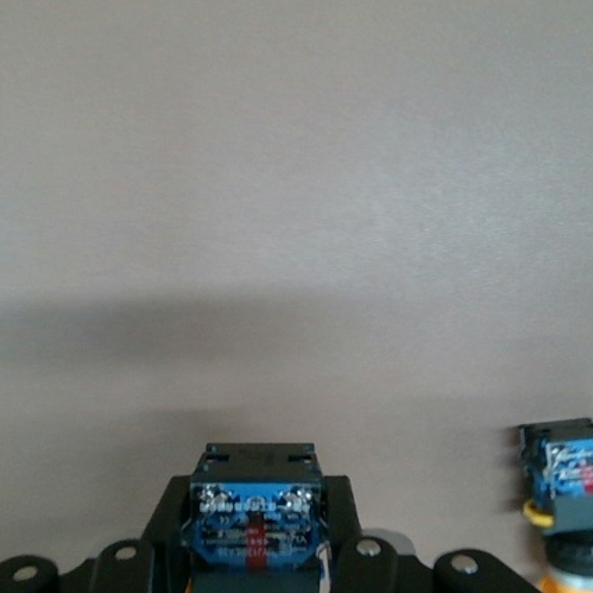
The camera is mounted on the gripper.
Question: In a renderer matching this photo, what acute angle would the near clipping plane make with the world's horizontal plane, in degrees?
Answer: 3

